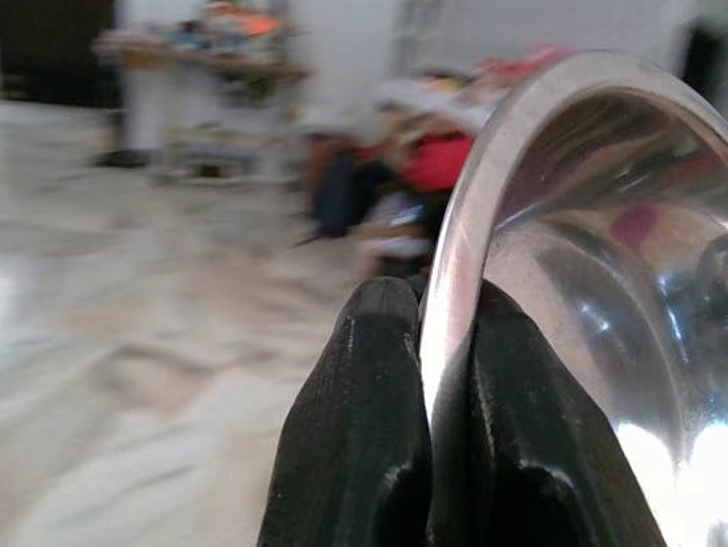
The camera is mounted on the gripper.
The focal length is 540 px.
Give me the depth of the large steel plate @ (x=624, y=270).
About 162 mm
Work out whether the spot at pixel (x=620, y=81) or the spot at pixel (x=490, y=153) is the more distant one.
The spot at pixel (x=620, y=81)
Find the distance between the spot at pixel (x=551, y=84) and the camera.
About 98 mm
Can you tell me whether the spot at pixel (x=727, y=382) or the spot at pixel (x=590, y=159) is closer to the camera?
The spot at pixel (x=590, y=159)
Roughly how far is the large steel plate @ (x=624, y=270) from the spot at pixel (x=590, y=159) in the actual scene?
About 45 mm
